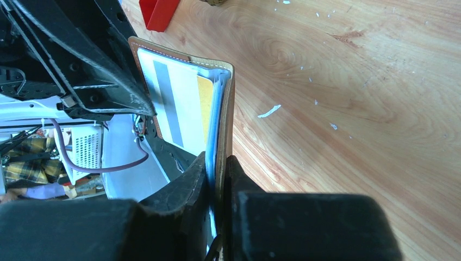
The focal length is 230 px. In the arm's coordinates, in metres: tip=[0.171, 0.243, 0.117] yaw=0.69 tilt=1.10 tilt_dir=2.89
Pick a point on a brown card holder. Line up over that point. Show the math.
Brown card holder: pixel (136, 43)
Spot straight below the gripper: (307, 142)
Gap right in the picture ≈ -0.043 m
Gap up in the picture ≈ 0.075 m
Picture right, in the arm's axes = (cos(yaw), sin(yaw)) = (cos(0.69), sin(0.69)) = (0.771, 0.637)
Picture up, in the arm's axes = (-sin(yaw), cos(yaw)) = (-0.637, 0.771)
Move = gap right × picture right + gap up × picture up = -0.043 × (0.771, 0.637) + 0.075 × (-0.637, 0.771) = (-0.081, 0.030) m
Target = tip + move = (0.171, 0.243) + (-0.081, 0.030) = (0.090, 0.273) m
Distance to move = √((-0.081)² + 0.030²) = 0.086 m
Lined up before the move (within 0.02 m)? 0.086 ≥ 0.02, so no
